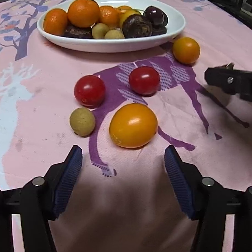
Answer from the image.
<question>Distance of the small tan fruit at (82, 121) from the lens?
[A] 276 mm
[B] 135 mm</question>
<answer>B</answer>
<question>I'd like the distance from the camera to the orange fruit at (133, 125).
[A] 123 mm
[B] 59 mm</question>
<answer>A</answer>
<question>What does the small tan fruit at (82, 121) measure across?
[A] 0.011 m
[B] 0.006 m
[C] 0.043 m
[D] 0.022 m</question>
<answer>D</answer>
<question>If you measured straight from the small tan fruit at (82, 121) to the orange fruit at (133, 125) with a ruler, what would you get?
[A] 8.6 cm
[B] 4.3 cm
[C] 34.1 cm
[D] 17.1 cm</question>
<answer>B</answer>
